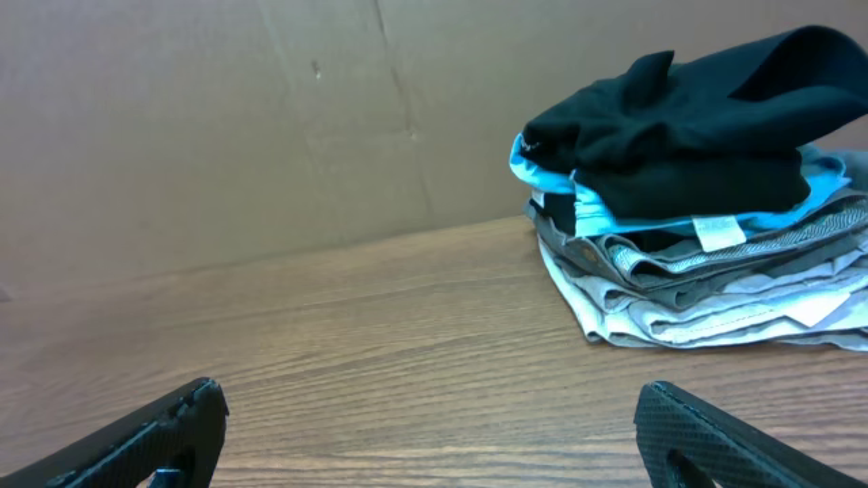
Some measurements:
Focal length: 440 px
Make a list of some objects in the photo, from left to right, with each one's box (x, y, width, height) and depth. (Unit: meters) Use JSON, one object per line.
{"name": "light blue folded garment", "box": [510, 134, 340, 103], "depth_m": 0.312}
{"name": "black folded garment", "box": [522, 26, 346, 192], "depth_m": 0.283}
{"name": "gray folded garment", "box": [525, 190, 343, 119], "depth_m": 0.327}
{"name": "light gray folded garment", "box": [540, 241, 328, 109], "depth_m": 0.313}
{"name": "light gray folded garment", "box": [627, 258, 241, 85], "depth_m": 0.327}
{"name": "light gray folded garment", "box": [778, 328, 90, 24], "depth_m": 0.297}

